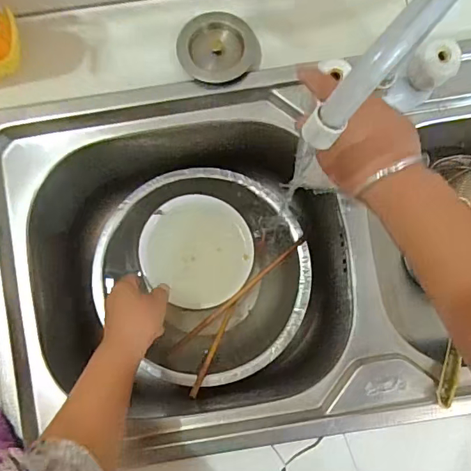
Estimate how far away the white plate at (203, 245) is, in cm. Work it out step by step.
Opposite edges: (138, 252), (254, 252)
Real size ≈ 15.5 cm
Size in pixels = 254 − 138 = 116 px
Focal length ≈ 470 px
Depth = focal length × real size / size in pixels = 470 × 15.5 / 116 = 62.8 cm
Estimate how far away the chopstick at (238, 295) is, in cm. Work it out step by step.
Opposite edges: (174, 351), (304, 240)
Real size ≈ 22.6 cm
Size in pixels = √((304 − 174)² + (351 − 240)²) = 171 px
Depth = focal length × real size / size in pixels = 470 × 22.6 / 171 = 62.1 cm
